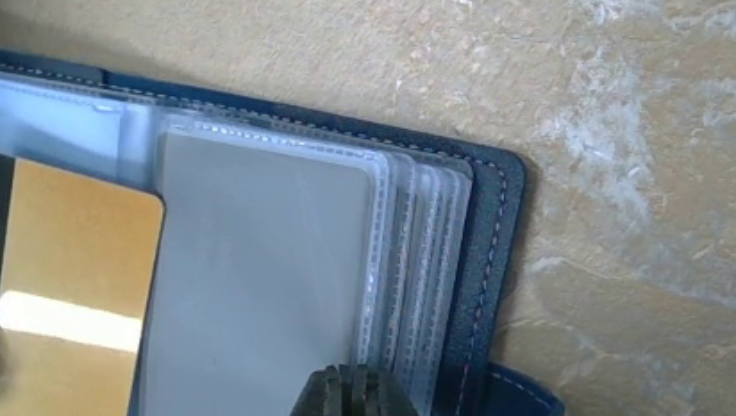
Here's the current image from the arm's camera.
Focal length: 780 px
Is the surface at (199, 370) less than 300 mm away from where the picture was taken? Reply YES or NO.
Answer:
YES
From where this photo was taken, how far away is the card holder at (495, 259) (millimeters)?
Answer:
151
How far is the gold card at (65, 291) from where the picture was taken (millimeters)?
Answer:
176
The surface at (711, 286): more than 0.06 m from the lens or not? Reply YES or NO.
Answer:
YES
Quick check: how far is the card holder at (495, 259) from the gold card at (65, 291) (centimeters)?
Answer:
9.7
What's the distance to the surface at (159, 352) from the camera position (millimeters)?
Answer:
174
